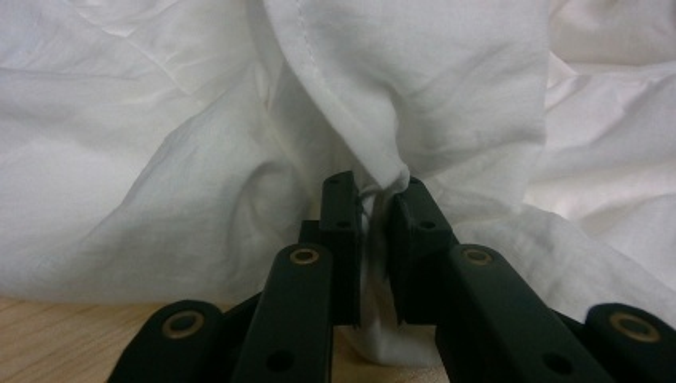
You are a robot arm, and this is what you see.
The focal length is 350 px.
Which one is closer up, the spot at pixel x=383, y=265 or the spot at pixel x=66, y=125?
Answer:
The spot at pixel x=383, y=265
Give an estimate of the distance between the spot at pixel x=386, y=345 and the white cloth located at x=447, y=96.
Answer:
7.6 cm
Is the spot at pixel x=386, y=345 out past 21 cm from the camera?
Answer:
No
I need to know which of the white cloth located at x=447, y=96 and the spot at pixel x=34, y=66 is farther from the camera.
Answer:
The spot at pixel x=34, y=66
What is the distance between the camera and the spot at pixel x=412, y=149?
Answer:
11.6 cm
Guess how far the spot at pixel x=157, y=265 is from the lens.
Answer:
9.9 cm
Along the viewing direction, how far away is the spot at pixel x=125, y=356?
Answer:
5.2 cm
